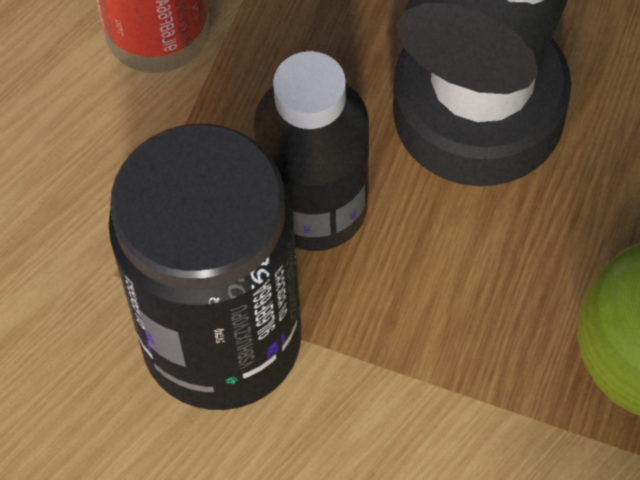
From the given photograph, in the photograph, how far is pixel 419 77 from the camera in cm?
83.4

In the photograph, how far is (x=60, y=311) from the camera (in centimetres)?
82.3

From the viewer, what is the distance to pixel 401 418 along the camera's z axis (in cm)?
79.7

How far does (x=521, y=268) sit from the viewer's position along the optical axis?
828mm

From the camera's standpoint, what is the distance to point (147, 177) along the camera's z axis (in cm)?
69.2

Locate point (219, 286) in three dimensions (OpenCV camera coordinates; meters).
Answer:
(-0.038, 0.018, 0.684)

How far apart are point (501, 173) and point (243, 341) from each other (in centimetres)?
17.1

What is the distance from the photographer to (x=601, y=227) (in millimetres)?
837

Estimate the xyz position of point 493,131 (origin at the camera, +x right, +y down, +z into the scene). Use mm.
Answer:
(80, -50, 820)

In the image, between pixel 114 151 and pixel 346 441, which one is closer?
pixel 346 441

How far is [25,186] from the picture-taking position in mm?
852

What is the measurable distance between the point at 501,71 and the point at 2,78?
0.263 m

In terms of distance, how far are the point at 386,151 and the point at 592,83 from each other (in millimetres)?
107

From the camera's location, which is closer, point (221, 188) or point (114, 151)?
point (221, 188)

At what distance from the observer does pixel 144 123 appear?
2.842 feet

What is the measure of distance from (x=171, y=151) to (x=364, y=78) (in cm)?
20.0
